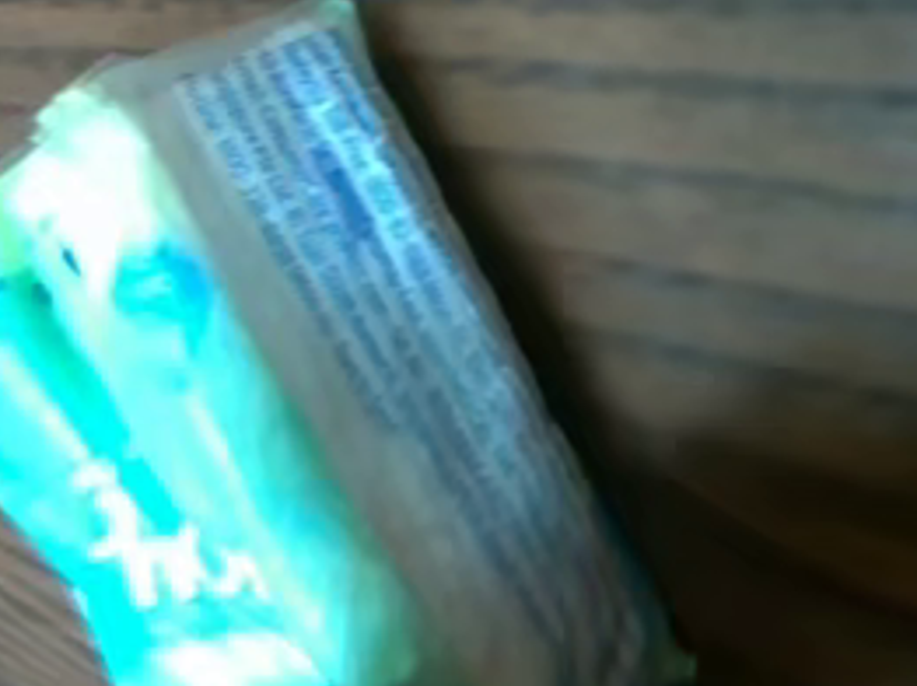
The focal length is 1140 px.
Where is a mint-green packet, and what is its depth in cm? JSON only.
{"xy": [201, 355], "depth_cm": 7.4}
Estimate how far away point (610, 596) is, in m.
0.09
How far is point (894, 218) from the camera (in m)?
0.08
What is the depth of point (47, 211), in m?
0.08
